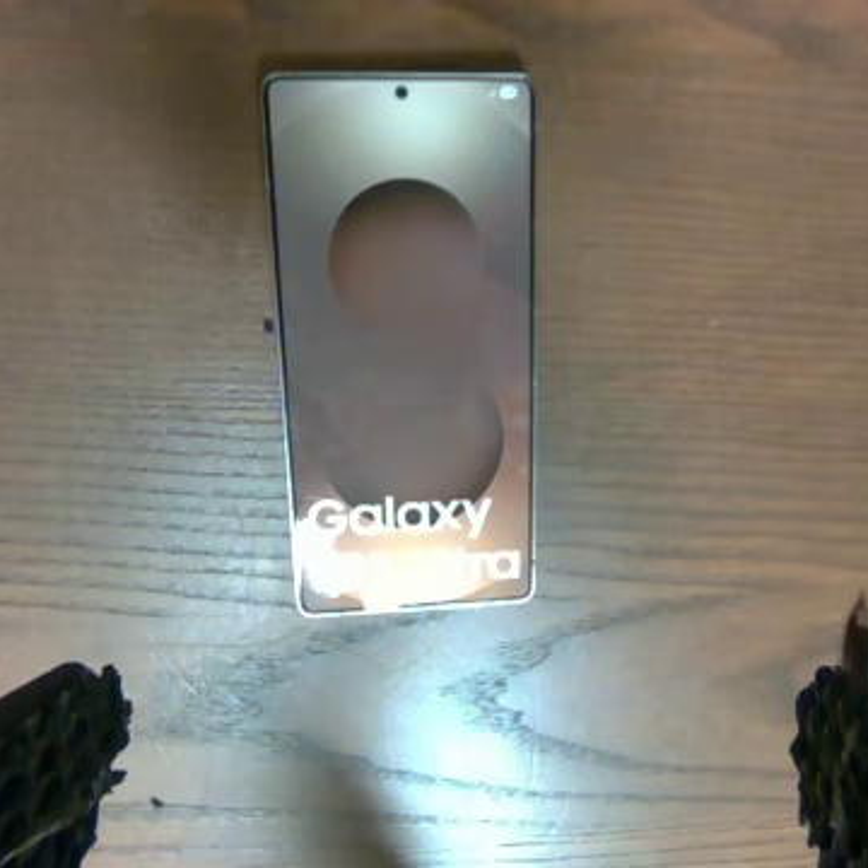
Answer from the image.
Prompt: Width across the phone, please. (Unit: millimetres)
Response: The phone has a width of 76 millimetres.

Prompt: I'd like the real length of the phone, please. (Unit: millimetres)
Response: From one end to the other, the phone is roughly 162 millimetres.

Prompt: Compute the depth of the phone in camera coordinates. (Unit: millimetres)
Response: Measured from the camera, the phone is 236 millimetres away.

